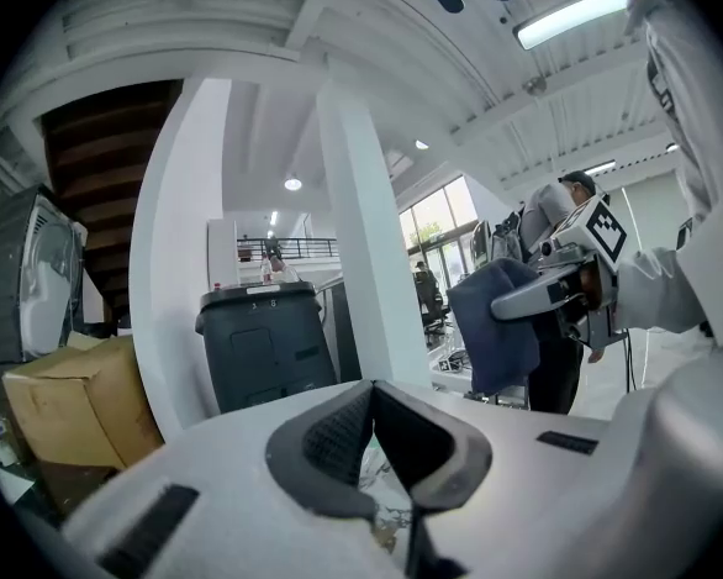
the spot at x=267, y=200 camera range (meters)	3.98
depth of the spot at x=259, y=196 (meters)	3.74
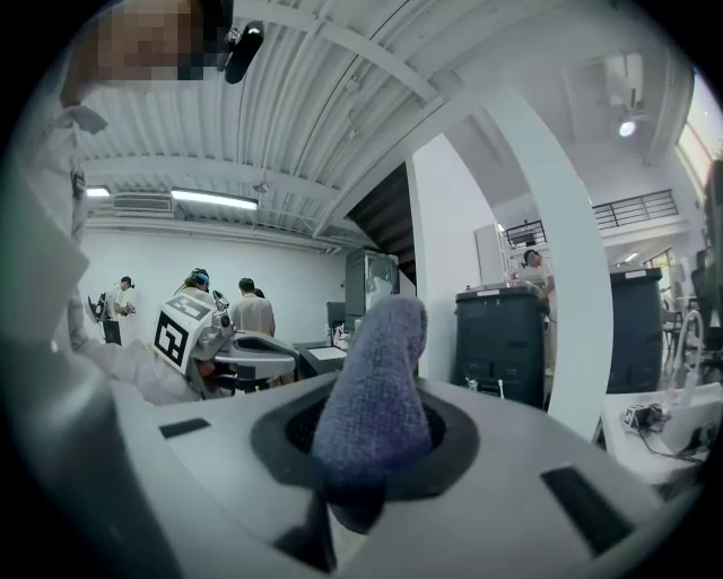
the spot at x=289, y=243 camera range (meters)	2.98
depth of the spot at x=223, y=338 (meters)	0.19
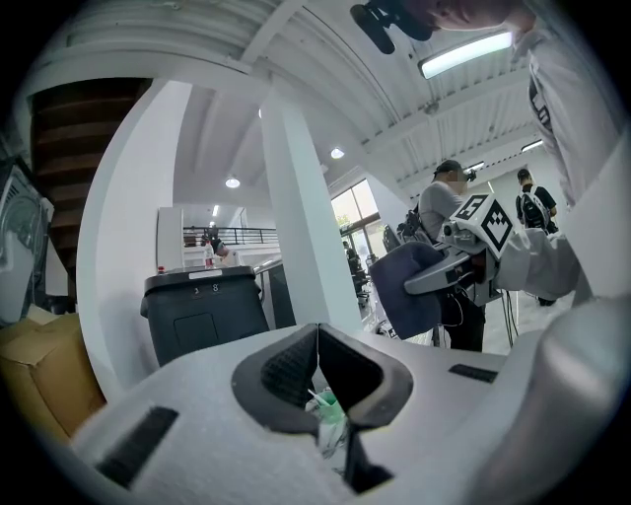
the spot at x=332, y=328 camera range (meters)	0.09
depth of the spot at x=294, y=189 (meters)	0.61
